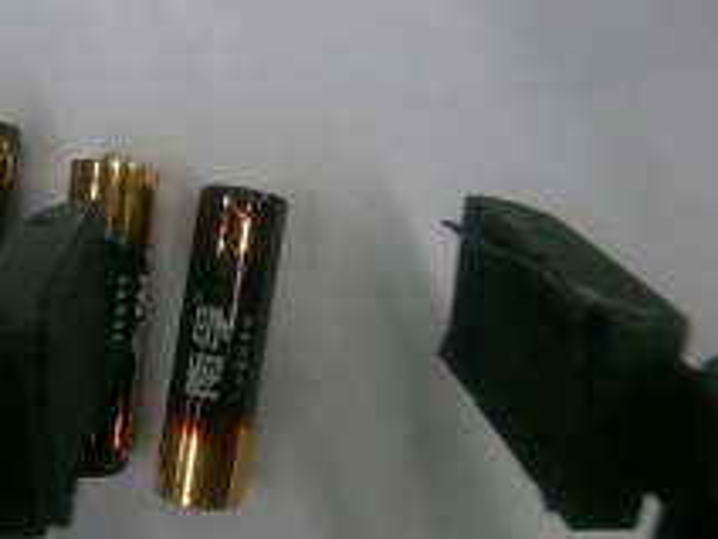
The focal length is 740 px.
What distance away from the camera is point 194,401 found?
110mm

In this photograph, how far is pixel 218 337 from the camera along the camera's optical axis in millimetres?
110

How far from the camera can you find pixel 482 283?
0.096 m

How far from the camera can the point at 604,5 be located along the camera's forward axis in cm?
12.9

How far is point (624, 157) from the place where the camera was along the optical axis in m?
0.130

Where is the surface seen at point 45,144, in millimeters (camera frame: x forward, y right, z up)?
(118, -53, 21)

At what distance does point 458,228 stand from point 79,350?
52mm

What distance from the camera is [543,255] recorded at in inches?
3.41

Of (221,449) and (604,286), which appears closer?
(604,286)

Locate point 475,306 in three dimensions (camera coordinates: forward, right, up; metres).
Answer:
(0.097, 0.014, -0.005)

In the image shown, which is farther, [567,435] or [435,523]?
[435,523]

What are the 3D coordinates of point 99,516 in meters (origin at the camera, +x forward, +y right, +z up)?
(0.120, -0.044, -0.042)

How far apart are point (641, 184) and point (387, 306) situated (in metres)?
0.046

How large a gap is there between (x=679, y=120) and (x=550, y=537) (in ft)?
0.234

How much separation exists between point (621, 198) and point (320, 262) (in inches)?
1.98

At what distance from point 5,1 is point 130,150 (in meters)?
0.034

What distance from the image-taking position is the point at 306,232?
123 millimetres

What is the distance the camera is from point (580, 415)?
0.078 metres

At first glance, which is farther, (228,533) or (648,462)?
(228,533)

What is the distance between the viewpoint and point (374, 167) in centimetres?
12.5

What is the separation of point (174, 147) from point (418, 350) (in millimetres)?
53
